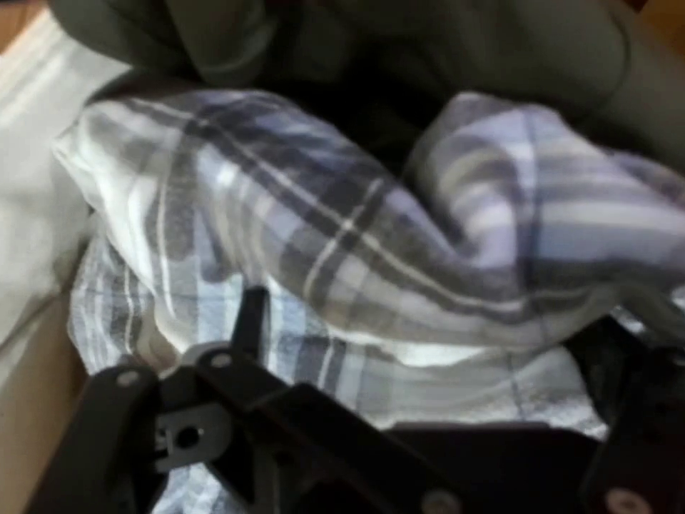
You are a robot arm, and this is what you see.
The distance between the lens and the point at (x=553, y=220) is 0.124 m.
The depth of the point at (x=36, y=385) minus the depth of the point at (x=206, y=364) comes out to 0.101 m.
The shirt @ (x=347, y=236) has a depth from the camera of 0.127 m.
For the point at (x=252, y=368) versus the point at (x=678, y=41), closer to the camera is the point at (x=252, y=368).
